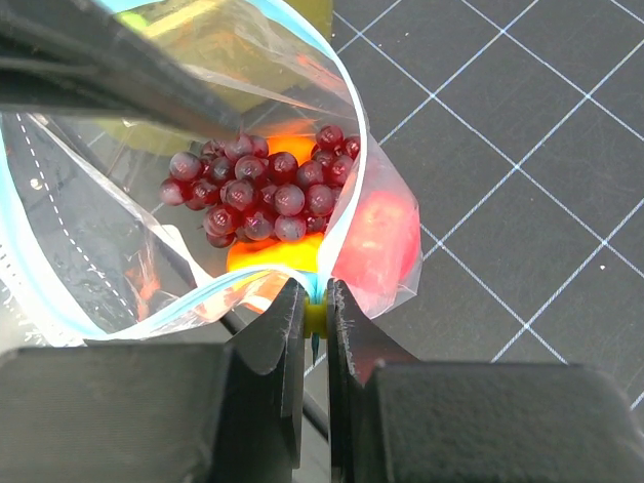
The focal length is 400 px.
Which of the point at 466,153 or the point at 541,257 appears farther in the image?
the point at 466,153

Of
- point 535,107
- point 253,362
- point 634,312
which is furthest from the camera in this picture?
point 535,107

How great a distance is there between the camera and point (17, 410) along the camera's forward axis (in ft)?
0.10

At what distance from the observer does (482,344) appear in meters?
0.35

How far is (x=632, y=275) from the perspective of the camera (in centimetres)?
35.5

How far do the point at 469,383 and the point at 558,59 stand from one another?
47.9 centimetres

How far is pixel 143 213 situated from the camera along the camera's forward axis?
0.39 metres

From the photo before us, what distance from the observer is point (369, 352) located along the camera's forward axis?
8.0cm

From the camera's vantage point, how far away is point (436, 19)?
1.380 feet

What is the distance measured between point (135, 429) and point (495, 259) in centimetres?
37.6

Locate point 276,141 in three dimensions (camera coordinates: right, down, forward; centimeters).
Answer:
(-3.4, -7.5, 30.0)

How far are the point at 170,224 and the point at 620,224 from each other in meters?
0.42

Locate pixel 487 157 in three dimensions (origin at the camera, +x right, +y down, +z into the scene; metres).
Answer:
(0.160, -0.081, 0.385)

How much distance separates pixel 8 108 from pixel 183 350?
0.12 m

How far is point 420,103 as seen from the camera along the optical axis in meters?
0.40

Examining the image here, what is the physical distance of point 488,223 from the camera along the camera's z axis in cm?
37.1

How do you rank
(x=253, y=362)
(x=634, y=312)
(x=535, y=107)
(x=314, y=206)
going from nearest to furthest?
1. (x=253, y=362)
2. (x=314, y=206)
3. (x=634, y=312)
4. (x=535, y=107)

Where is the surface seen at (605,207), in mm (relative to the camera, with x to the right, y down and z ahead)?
(264, -32, 369)

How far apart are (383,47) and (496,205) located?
0.659 feet

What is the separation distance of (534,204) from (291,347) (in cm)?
35.8

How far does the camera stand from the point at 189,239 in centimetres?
37.4

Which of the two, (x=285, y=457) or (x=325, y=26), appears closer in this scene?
(x=285, y=457)
